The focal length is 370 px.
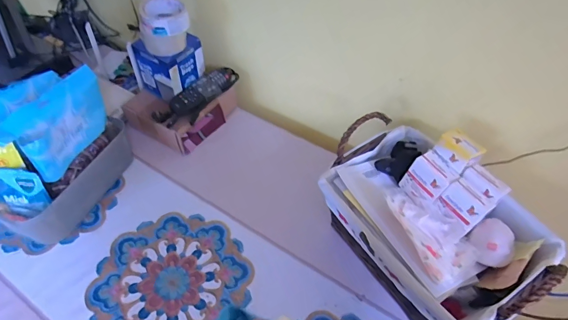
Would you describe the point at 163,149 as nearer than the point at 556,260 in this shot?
No

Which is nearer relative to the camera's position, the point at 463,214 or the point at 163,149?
the point at 463,214

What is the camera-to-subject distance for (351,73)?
2.851 ft

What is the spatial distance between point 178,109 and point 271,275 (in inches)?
16.49

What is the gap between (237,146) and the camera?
32.94 inches

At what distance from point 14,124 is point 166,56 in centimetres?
31.3

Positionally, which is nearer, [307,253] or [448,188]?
[448,188]

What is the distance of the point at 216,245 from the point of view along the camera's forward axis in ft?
2.336

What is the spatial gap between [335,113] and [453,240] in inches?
17.81

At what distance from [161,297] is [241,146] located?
352 mm

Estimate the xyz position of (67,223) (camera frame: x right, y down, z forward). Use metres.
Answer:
(-0.424, 0.124, 0.716)

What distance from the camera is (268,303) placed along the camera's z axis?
64.1cm

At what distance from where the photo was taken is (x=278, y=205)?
737 mm

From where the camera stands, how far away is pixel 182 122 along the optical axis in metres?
0.829

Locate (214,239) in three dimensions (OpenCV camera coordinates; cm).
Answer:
(-13.6, 15.6, 72.0)

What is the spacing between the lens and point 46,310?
0.621m

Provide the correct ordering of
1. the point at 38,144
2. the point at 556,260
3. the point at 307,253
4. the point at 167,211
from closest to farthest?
1. the point at 556,260
2. the point at 38,144
3. the point at 307,253
4. the point at 167,211

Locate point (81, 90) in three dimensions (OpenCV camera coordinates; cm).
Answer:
(-36.2, -12.5, 65.5)

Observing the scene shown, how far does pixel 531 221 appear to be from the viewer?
1.889ft

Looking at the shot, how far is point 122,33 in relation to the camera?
1.126m

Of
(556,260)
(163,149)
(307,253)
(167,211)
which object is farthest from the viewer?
(163,149)

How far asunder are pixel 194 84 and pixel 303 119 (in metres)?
0.292

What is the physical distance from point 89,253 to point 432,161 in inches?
25.36
